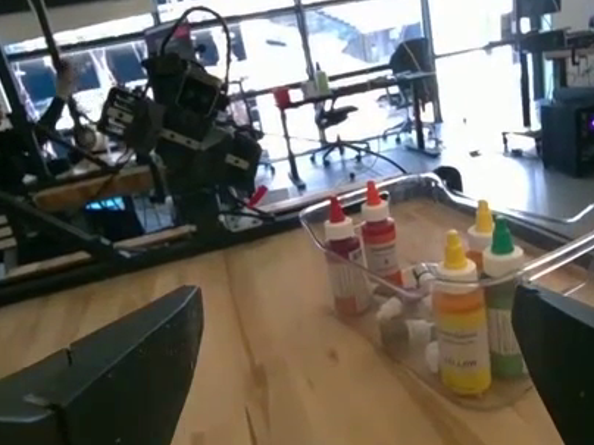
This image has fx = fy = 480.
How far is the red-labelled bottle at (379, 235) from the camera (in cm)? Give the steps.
Physical size ≈ 10.3 cm
Opposite edges: (372, 181), (385, 278)
Size in the image = √((385 - 372)² + (278 - 181)²) = 98 px
Distance = focal length · physical size / size in the image = 480 · 10.3 / 98 = 50.4 cm
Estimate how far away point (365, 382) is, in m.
0.38
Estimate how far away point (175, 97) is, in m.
0.57
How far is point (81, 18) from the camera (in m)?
4.12
